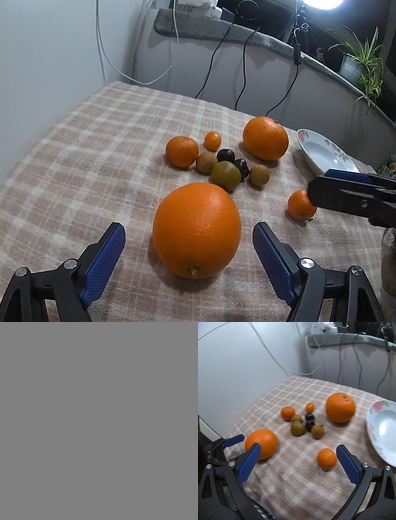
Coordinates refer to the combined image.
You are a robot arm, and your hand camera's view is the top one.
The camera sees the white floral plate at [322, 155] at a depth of 35.2cm.
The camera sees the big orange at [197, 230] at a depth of 10.4cm.
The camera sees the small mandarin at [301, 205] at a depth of 18.9cm.
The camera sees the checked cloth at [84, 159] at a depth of 19.3cm.
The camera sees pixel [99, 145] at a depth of 21.9cm.
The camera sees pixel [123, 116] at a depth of 28.7cm.
